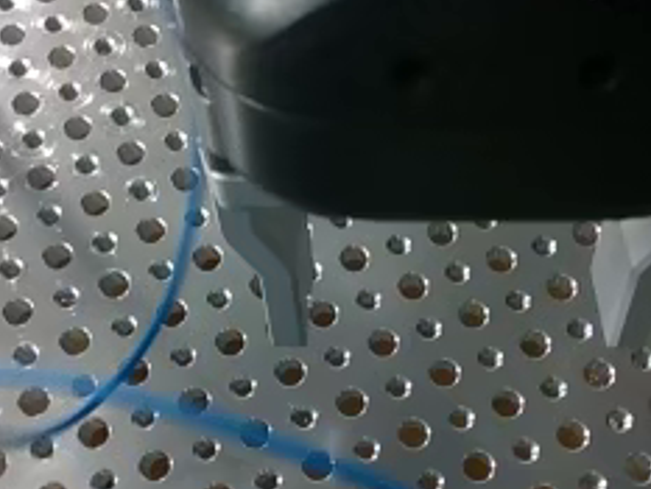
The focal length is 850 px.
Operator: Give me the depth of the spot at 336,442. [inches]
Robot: 9.3 inches
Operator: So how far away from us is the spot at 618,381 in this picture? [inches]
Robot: 9.4 inches
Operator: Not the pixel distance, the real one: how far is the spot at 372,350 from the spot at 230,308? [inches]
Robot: 1.7 inches
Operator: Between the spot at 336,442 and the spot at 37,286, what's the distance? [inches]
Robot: 4.0 inches
